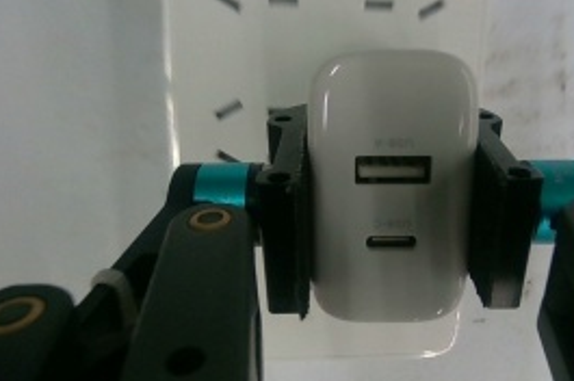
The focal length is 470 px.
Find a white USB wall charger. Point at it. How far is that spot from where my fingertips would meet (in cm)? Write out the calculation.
Where the fingertips would meet: pixel (378, 198), depth ≈ 11.2 cm
White USB wall charger: pixel (390, 109), depth ≈ 9.4 cm
Ahead = object depth - fingertip depth = 9.4 - 11.2 = -1.8 cm
Right of the fingertips ≈ 0.1 cm
Down from the fingertips ≈ -1.9 cm
Total distance = sqrt(ahead^2 + right^2 + down^2) = sqrt((-1.8)^2 + 0.1^2 + (-1.9)^2) = 2.6 cm
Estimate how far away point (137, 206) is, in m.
0.158
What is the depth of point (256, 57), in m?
0.123
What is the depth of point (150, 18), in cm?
14.6
